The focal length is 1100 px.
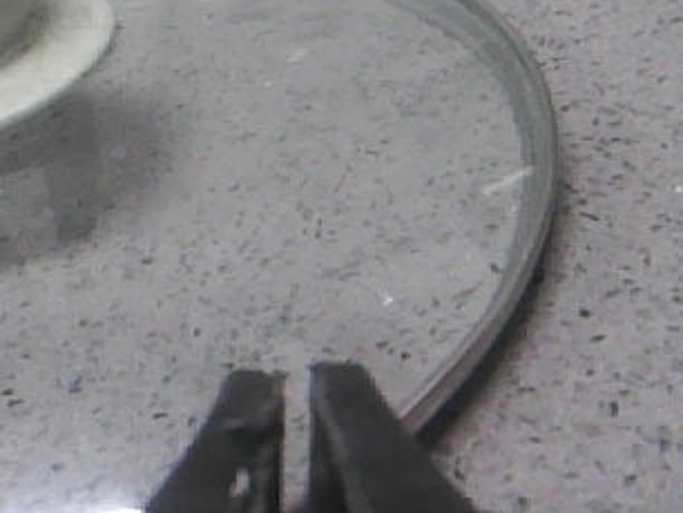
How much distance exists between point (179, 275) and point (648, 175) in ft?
0.308

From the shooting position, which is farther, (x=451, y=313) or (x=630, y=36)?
(x=630, y=36)

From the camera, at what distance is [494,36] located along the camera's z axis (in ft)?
0.882

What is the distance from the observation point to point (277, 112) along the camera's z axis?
25.5 cm

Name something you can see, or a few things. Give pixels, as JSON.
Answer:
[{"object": "glass lid", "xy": [244, 141]}]

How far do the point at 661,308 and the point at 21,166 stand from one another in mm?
145

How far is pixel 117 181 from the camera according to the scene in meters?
0.241

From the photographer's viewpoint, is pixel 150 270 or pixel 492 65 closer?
pixel 150 270

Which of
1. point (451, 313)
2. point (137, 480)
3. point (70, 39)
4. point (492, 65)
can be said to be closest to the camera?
point (137, 480)

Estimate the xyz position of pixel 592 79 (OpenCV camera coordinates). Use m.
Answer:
(0.056, -0.040, 0.249)

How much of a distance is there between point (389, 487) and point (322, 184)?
0.481 ft

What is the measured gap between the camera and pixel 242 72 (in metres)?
0.272

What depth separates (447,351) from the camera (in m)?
0.189

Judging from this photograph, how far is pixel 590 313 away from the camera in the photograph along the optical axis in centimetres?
19.2

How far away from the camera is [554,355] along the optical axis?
18.5 centimetres

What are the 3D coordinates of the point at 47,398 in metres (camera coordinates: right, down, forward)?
(-0.051, 0.025, 0.191)

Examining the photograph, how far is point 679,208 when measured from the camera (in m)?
0.210

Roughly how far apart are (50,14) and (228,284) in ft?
0.225
